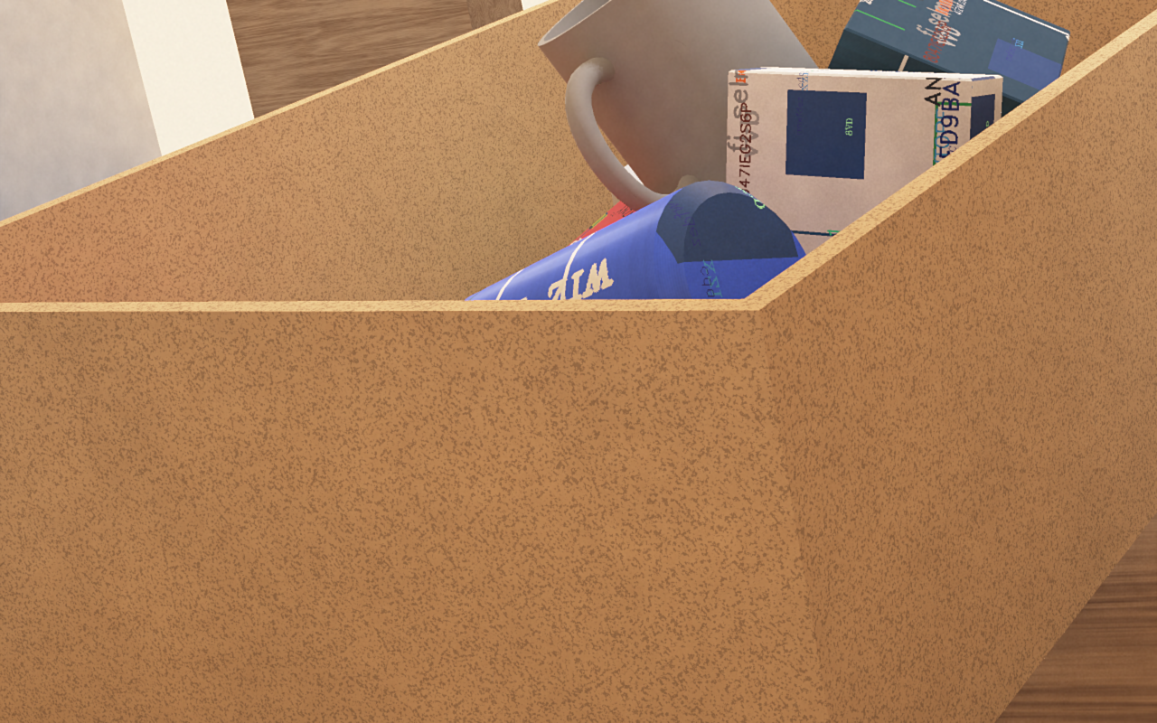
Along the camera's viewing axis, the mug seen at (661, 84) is seventy-eight centimetres out.
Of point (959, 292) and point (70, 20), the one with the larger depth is point (70, 20).
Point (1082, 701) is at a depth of sixty-five centimetres.
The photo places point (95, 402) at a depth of sixty-seven centimetres.
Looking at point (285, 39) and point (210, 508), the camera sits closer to point (210, 508).
